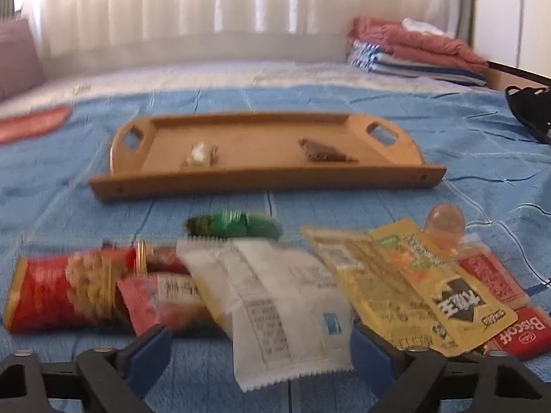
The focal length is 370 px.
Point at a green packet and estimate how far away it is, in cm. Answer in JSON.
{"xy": [236, 224], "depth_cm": 24.1}
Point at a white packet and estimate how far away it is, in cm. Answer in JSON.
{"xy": [275, 315], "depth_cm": 16.8}
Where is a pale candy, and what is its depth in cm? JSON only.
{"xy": [201, 155], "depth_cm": 39.0}
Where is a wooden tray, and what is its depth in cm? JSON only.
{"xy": [265, 184], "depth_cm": 35.8}
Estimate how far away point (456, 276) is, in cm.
23.6
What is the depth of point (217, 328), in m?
0.195
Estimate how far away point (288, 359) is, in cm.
15.5
